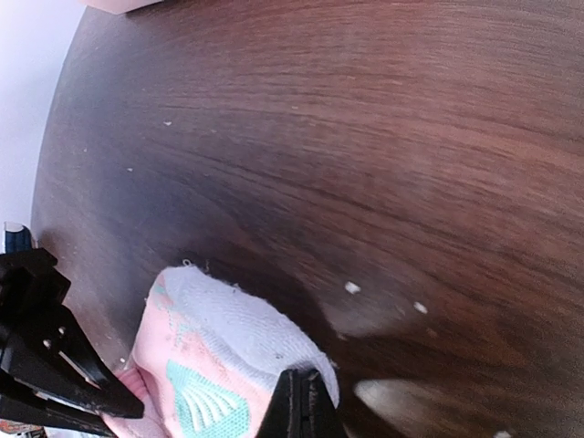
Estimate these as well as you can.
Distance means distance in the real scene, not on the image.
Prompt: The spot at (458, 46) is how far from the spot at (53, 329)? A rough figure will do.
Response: The estimated distance from the spot at (458, 46) to the spot at (53, 329) is 22 centimeters.

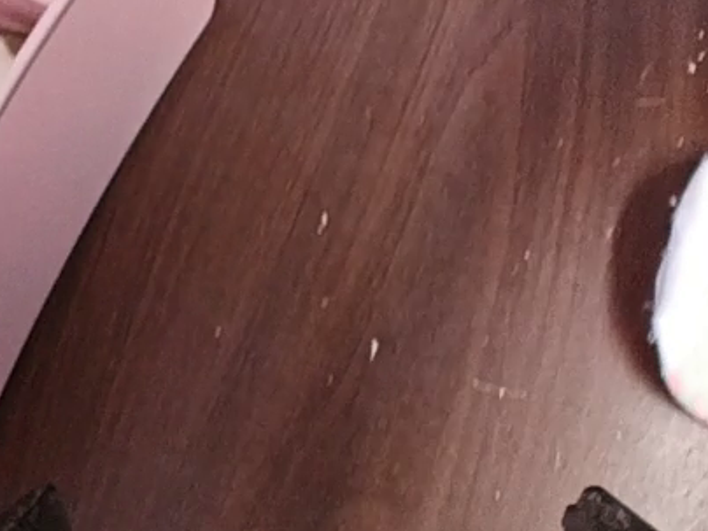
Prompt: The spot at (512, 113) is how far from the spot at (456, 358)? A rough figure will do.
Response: The estimated distance from the spot at (512, 113) to the spot at (456, 358) is 9 centimeters.

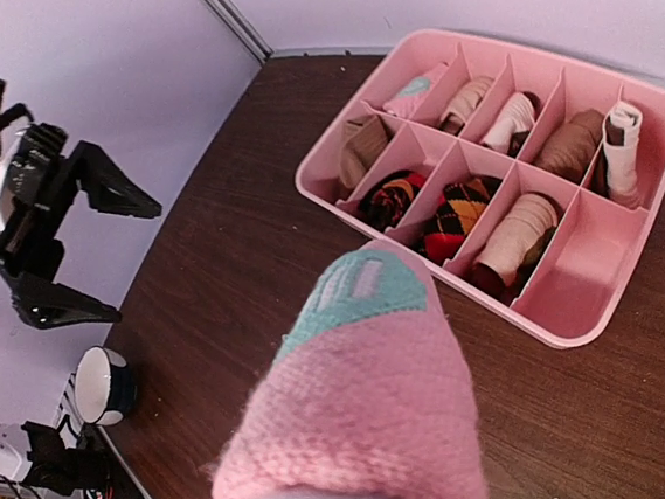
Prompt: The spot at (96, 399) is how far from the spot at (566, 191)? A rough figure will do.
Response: The estimated distance from the spot at (96, 399) to the spot at (566, 191) is 64 centimeters.

